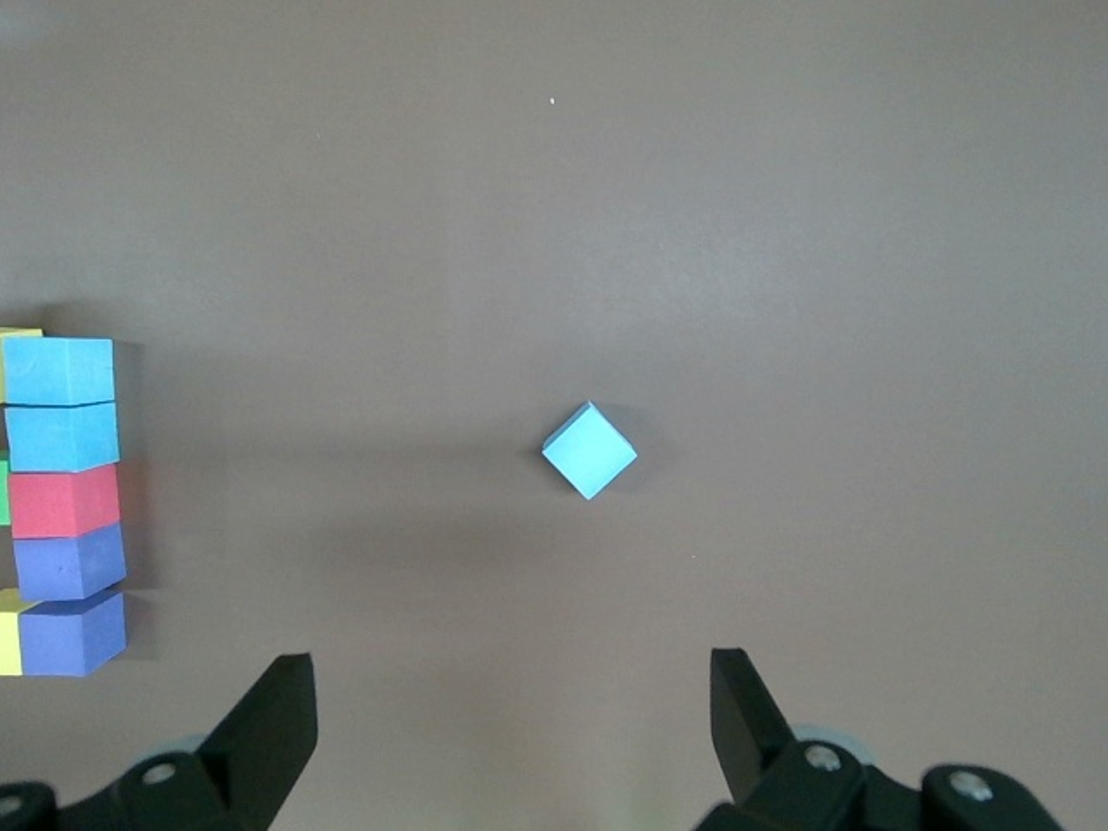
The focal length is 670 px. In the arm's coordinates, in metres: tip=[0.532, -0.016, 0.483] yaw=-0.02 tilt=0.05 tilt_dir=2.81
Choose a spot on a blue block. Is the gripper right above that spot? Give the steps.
Blue block: pixel (586, 449)
Where the gripper would land: (564, 436)
Offset right in the picture ~ 0.019 m
Offset up in the picture ~ -0.011 m
Picture right, in the arm's axes = (cos(yaw), sin(yaw)) = (cos(-0.02), sin(-0.02)) = (1.000, -0.020)
Picture up, in the arm's axes = (-sin(yaw), cos(yaw)) = (0.020, 1.000)
Move = offset right * picture right + offset up * picture up = 0.019 * (1.000, -0.020) + (-0.011) * (0.020, 1.000) = (0.019, -0.011) m
Goal = tip + move = (0.532, -0.016) + (0.019, -0.011) = (0.551, -0.027) m
Length of the move = sqrt(0.019**2 + (-0.011)**2) = 0.022 m
Lined up (within 0.02 m)? 0.022 >= 0.02, so no
